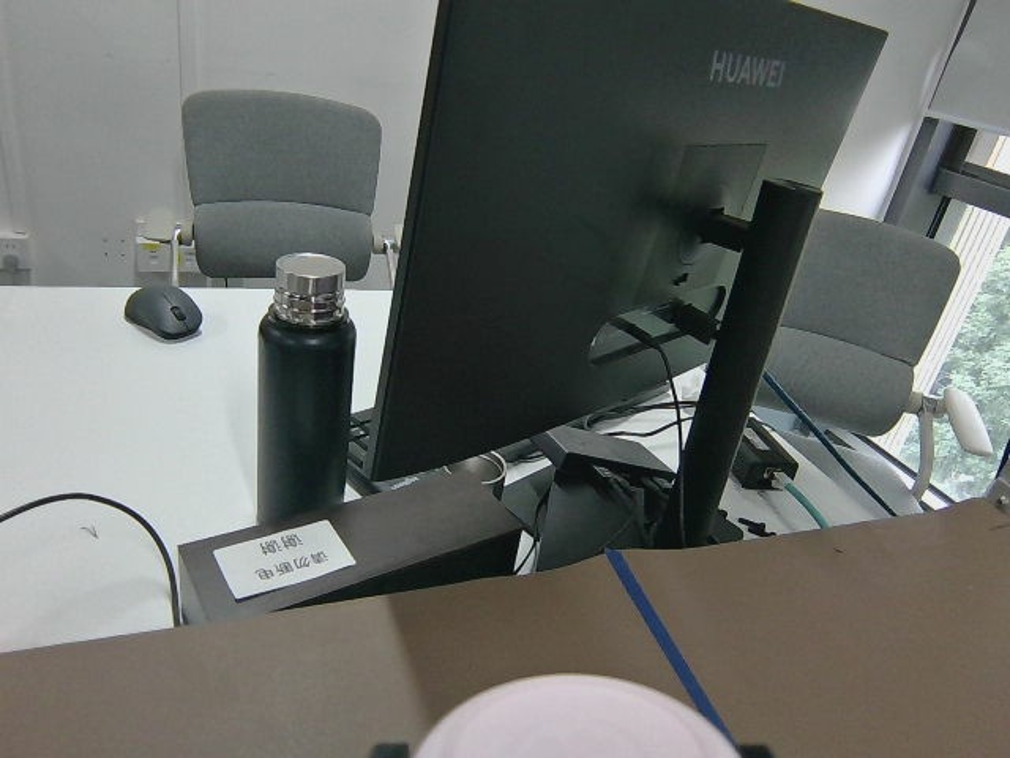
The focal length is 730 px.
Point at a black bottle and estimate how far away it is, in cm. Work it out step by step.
Position in the image: (306, 330)
Edge pixels: (260, 388), (351, 389)
Apparent size = sqrt((351 - 260)**2 + (389 - 388)**2) = 91 px
True size ~ 6.6 cm
Distance from the camera = focal length * true size / apparent size = 730 * 6.6 / 91 = 52.9 cm
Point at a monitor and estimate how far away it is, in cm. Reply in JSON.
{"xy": [591, 125], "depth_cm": 41.5}
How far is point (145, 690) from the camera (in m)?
0.343
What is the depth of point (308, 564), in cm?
47.9
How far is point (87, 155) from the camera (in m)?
1.914
